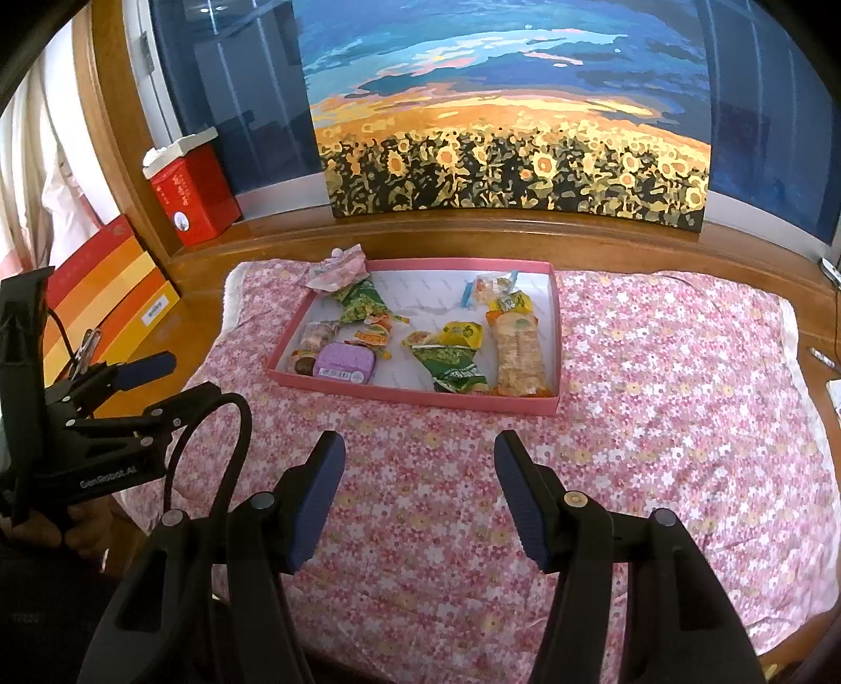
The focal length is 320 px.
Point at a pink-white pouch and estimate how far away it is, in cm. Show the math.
Pixel: (337, 269)
Edge pixels: (304, 283), (365, 257)
Size in pixels = sqrt((365 - 304)**2 + (283 - 257)**2) = 66 px
Physical size ~ 7.2 cm
Distance from the camera = focal length * physical size / size in pixels = 320 * 7.2 / 66 = 34.9 cm
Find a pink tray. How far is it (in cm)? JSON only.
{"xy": [421, 398], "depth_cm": 26.5}
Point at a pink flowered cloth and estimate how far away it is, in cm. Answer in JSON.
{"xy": [657, 421], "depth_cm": 22.4}
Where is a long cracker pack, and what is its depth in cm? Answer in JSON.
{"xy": [518, 355], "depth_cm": 27.1}
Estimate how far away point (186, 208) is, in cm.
45.7
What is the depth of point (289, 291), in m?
0.424
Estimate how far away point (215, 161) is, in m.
0.456
